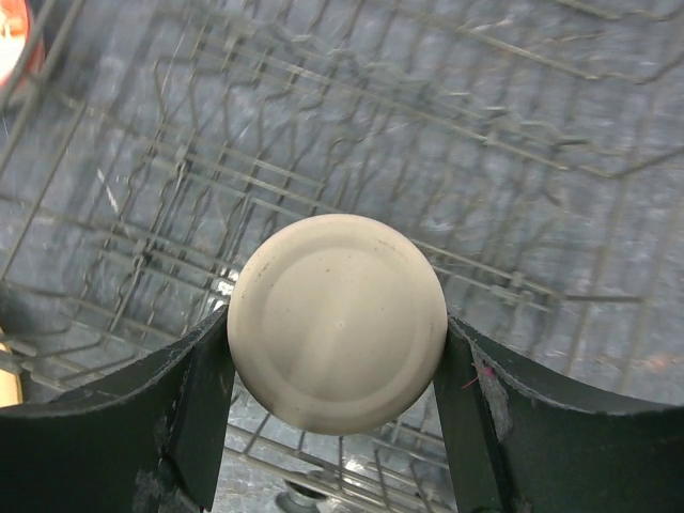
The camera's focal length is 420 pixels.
estimated 3D distance, pixel 338,249 to pixel 151,419: 6 centimetres
3D distance between pixel 428,109 and pixel 414,418: 25 centimetres
closer to camera (pixel 151,419 vs pixel 339,375): Pixel 151,419
